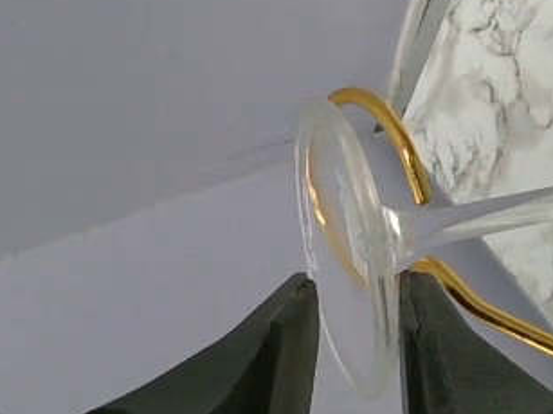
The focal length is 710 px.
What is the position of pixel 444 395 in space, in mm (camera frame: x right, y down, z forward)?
(20, 22, 81)

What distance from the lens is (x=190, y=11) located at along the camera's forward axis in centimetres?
49.7

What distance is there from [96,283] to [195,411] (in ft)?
1.712

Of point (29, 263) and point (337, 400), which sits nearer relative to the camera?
point (337, 400)

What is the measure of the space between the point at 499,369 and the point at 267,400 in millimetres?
31

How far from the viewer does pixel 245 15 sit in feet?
1.721

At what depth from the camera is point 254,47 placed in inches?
21.87

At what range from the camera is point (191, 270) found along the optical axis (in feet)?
1.968

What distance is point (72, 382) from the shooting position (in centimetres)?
53.0

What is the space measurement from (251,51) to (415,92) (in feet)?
0.531

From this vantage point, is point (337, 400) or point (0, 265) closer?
point (337, 400)

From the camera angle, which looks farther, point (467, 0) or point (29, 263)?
point (29, 263)

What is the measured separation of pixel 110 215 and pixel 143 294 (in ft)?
0.259

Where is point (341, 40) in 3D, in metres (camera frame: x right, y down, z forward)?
(0.055, -0.141, 0.597)

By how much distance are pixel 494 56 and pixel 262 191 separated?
0.815 feet

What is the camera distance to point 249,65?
0.568 meters

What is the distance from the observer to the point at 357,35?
603 mm

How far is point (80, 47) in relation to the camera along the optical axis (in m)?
0.476

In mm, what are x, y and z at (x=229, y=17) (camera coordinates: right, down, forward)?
(-32, -137, 518)

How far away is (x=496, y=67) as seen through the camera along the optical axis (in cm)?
52.5

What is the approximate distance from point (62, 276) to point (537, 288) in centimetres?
38.0
